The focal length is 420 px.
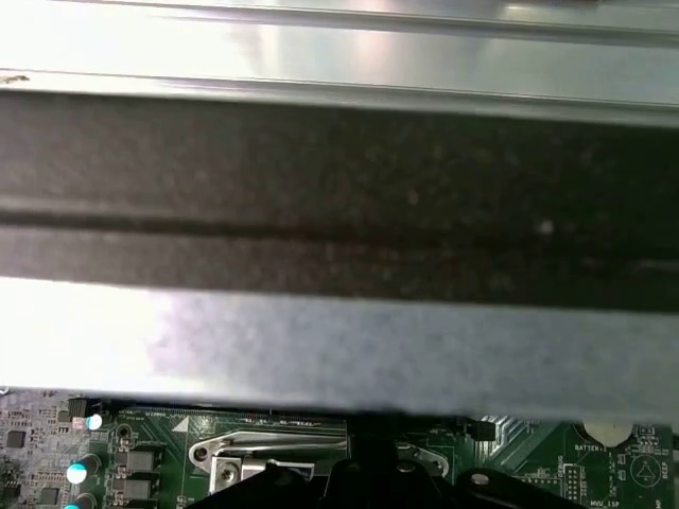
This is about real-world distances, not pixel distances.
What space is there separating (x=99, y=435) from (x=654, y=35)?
0.303m

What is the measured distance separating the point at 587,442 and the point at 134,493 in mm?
180

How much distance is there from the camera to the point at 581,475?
0.548 ft

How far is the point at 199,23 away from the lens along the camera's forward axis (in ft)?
0.642

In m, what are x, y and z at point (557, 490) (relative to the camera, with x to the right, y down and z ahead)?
(0.087, 0.092, 0.166)

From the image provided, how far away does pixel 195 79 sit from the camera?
19.9 cm

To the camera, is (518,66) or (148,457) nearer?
(148,457)

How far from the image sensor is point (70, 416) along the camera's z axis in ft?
0.550

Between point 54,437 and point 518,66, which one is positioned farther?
point 518,66

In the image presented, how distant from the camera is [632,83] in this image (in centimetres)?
19.6

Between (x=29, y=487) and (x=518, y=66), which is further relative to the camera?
(x=518, y=66)

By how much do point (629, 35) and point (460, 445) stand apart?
0.202m

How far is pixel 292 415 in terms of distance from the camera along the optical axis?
0.165 metres

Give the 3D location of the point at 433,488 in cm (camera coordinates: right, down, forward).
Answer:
(2.1, 5.0, 9.2)

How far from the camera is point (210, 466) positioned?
16.5cm

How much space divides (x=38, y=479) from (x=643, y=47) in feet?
1.063

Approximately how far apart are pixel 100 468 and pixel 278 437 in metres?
0.072

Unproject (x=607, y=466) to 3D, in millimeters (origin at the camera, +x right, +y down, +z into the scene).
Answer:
(108, 83, 168)

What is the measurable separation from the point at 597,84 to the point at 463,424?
0.553 feet

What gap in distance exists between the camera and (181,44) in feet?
0.644

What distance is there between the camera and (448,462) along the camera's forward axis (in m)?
0.167
